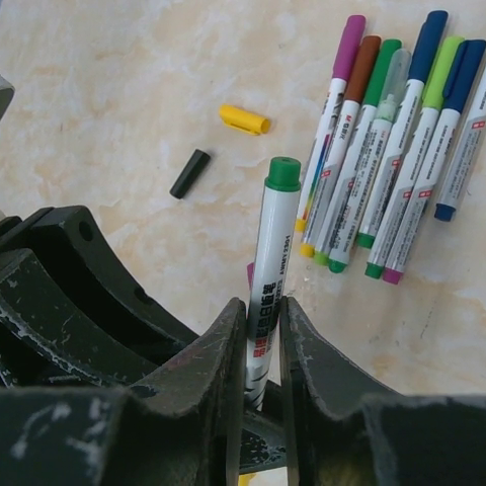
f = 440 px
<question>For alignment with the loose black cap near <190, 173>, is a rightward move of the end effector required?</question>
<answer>No.</answer>
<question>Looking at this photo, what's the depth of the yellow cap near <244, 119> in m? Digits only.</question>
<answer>0.308</answer>
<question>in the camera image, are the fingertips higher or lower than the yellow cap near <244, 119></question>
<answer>Lower.</answer>
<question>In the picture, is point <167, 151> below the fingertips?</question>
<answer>No.</answer>
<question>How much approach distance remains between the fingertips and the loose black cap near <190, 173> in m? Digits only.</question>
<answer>0.173</answer>
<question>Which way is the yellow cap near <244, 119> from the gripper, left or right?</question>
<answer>left</answer>
